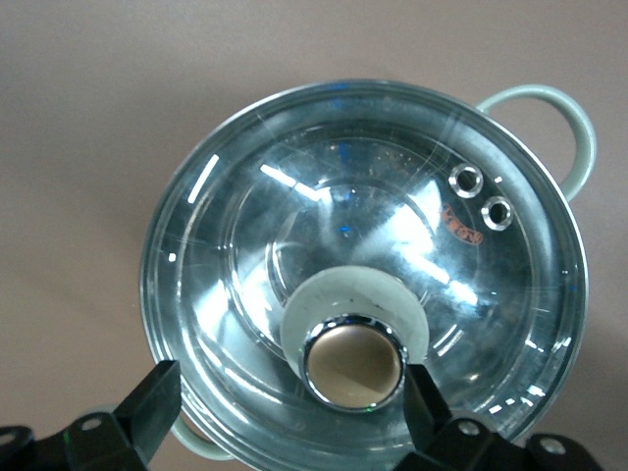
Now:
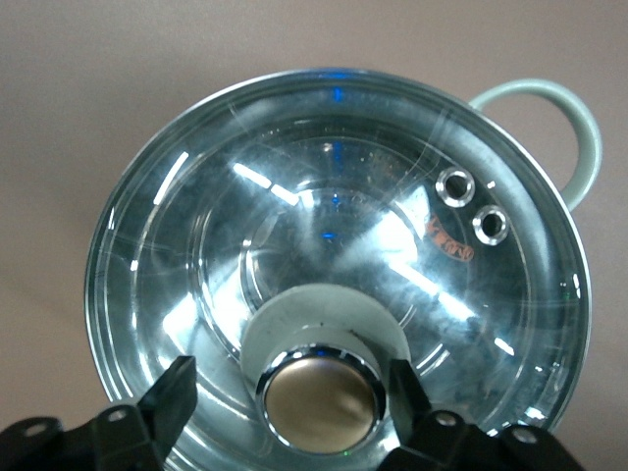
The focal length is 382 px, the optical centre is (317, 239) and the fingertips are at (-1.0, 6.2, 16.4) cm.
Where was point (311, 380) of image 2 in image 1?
[345, 345]
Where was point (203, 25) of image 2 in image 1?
[230, 36]
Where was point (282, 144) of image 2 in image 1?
[305, 146]
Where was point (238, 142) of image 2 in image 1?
[266, 147]
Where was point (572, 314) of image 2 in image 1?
[571, 295]
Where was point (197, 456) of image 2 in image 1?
[235, 426]
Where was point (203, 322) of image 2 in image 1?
[233, 309]
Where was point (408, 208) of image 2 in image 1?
[421, 201]
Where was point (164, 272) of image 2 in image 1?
[202, 263]
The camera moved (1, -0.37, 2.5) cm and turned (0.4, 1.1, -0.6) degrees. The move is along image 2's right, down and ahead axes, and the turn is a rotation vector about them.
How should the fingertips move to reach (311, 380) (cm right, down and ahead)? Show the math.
In image 1: (345, 345)
Lens distortion: small
With the camera's turn undone = (345, 345) rotated by (-0.4, -1.1, 0.6) degrees = (337, 348)
Parallax in y = 348 - 380 = -32 px
Pixels from centre = 348 - 239 = 109 px
Depth = (focal length · move down - pixels from centre · move ahead) / parallax = (382 · (-0.37) - 109 · 2.5) / (-32) = (-141.34 - 272.5) / (-32) = -413.84 / (-32) = 12.9 cm
Right of the camera = (x - centre x) · depth / focal length = (311 - 317) · 12.9 / 382 = -0.2 cm
Down from the camera = (y - centre y) · depth / focal length = (380 - 239) · 12.9 / 382 = 4.8 cm
From the fingertips = (right, down, depth) - fingertips = (-0.2, 4.8, 12.9) - (-1.0, 6.2, 16.4) = (0.8, -1.4, -3.5) cm
Between the fingers? maybe
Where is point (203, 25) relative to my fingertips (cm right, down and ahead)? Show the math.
In image 1: (230, 36)
Lens distortion: small
With the camera's turn undone = (230, 36) rotated by (-0.4, -1.1, 0.6) degrees = (225, 38)
Parallax in x = 225 - 203 = 22 px
Pixels from centre = 225 - 317 = -92 px
Depth = (focal length · move right - pixels from centre · move ahead) / parallax = (382 · 1 - (-92) · 2.5) / 22 = (382 - (-230)) / 22 = 612 / 22 = 27.8 cm
Right of the camera ≈ -8.4 cm
Down from the camera ≈ -15.8 cm
From the fingertips = (right, down, depth) - fingertips = (-8.4, -15.8, 27.8) - (-1.0, 6.2, 16.4) = (-7.4, -22.0, 11.4) cm
Between the fingers? no
